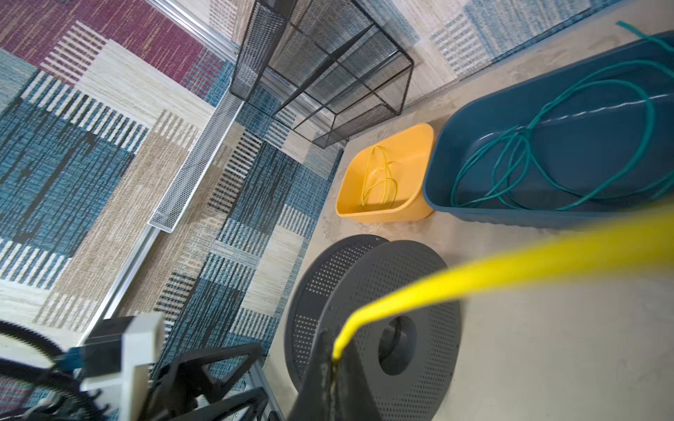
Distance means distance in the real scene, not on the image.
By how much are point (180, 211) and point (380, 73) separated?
57.3 centimetres

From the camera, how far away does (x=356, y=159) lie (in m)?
0.58

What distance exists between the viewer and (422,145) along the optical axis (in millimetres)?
458

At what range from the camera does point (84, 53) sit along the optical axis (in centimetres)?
55.0

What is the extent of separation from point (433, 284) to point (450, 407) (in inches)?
12.32

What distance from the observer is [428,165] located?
0.36m

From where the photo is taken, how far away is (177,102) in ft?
2.10

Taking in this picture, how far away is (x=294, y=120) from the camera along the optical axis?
0.81 m

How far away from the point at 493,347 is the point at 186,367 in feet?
1.08

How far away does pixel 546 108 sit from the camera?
28.7cm

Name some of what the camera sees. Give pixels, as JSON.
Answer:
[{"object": "cable", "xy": [511, 265]}]

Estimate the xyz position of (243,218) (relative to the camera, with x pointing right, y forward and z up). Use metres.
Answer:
(-0.273, 0.720, -0.029)

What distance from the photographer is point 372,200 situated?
55.5 cm

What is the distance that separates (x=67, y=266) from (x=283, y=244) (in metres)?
0.50

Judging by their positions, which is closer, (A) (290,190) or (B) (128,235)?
(B) (128,235)

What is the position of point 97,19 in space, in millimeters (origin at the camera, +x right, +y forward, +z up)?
(-561, 562, 419)

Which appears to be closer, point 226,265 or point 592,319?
point 592,319

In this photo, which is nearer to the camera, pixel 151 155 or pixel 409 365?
pixel 409 365
